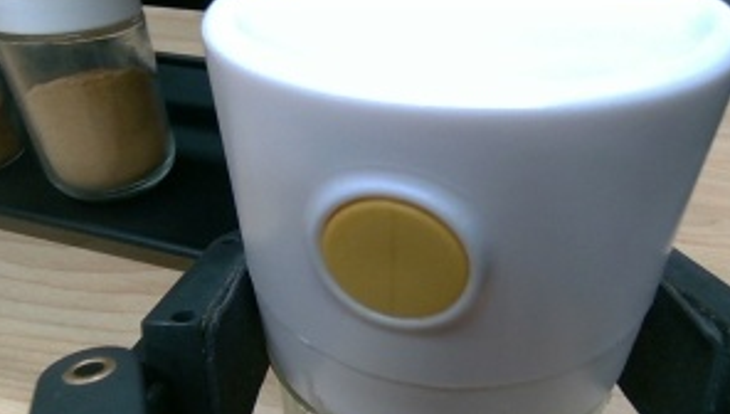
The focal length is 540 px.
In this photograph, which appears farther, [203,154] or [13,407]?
[203,154]

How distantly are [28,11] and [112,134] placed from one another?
0.051 meters

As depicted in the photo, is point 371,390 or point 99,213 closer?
point 371,390

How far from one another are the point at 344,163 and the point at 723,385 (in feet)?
0.177

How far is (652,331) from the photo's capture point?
0.246ft

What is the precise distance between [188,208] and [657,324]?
20.1 cm

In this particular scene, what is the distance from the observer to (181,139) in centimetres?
28.9

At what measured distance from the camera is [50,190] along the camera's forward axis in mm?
249

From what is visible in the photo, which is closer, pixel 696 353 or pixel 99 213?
pixel 696 353

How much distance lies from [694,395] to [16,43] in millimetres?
232

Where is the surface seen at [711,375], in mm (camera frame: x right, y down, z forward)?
(42, 21, 62)

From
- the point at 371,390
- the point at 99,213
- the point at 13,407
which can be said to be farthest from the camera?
the point at 99,213

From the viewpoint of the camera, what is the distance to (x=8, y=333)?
0.628 feet

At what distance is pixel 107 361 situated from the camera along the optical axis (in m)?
0.063

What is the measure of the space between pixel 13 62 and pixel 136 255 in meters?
0.085

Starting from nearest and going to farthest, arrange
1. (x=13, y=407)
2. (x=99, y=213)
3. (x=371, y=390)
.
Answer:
(x=371, y=390) → (x=13, y=407) → (x=99, y=213)

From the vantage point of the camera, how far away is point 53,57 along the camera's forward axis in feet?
0.667

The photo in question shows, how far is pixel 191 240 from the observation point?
0.219 m

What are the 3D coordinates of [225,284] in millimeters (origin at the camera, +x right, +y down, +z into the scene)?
(-19, 11, 73)

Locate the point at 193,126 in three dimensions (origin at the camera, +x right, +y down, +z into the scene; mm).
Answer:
(-94, -44, 300)

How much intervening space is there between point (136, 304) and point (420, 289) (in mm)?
180

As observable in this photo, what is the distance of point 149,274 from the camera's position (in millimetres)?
216

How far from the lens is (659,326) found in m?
0.073
